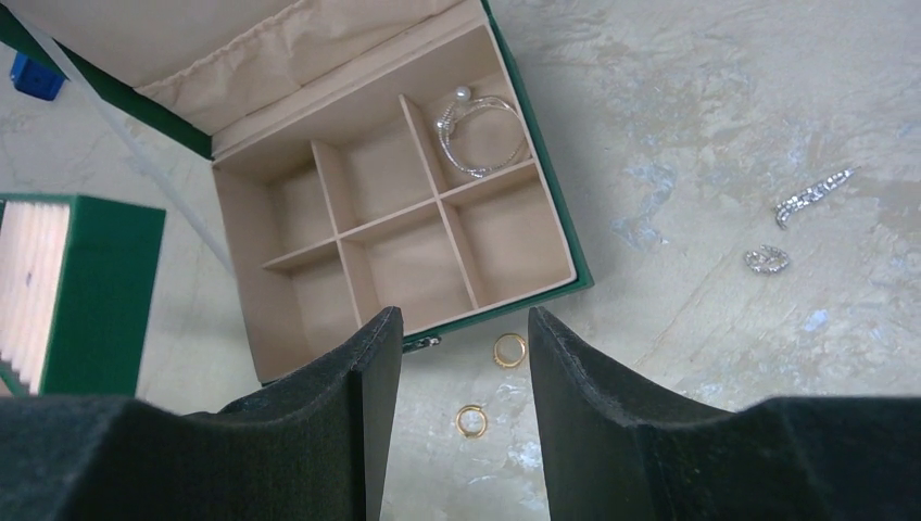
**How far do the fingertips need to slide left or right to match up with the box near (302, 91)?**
Left: 11.2 centimeters.

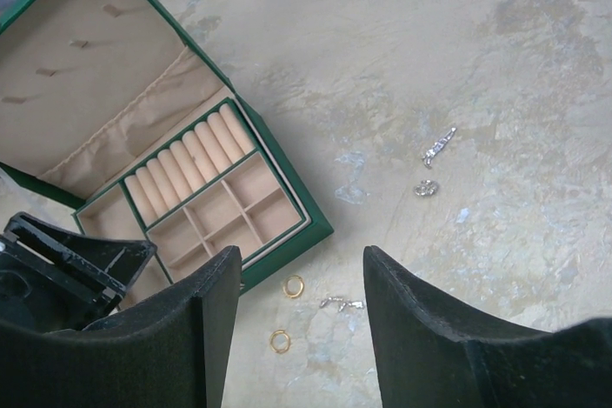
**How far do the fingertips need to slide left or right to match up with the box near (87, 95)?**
Left: 20.6 centimeters.

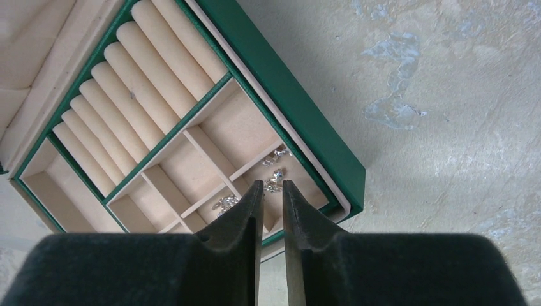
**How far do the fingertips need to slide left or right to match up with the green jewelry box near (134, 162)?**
Left: 9.3 centimeters.

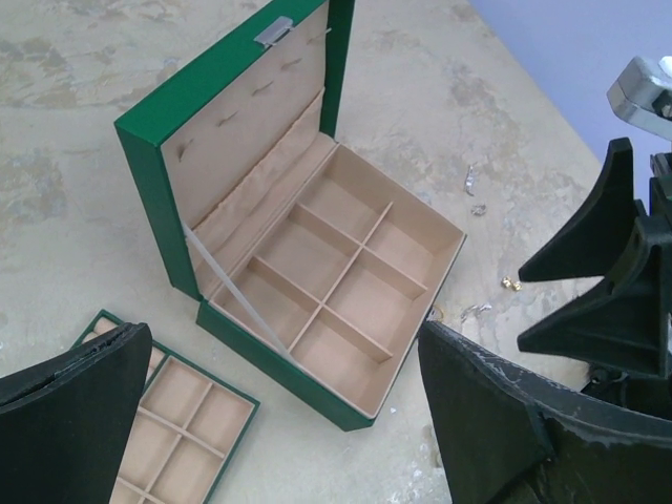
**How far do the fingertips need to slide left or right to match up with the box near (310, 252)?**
Right: 1.2 centimeters.

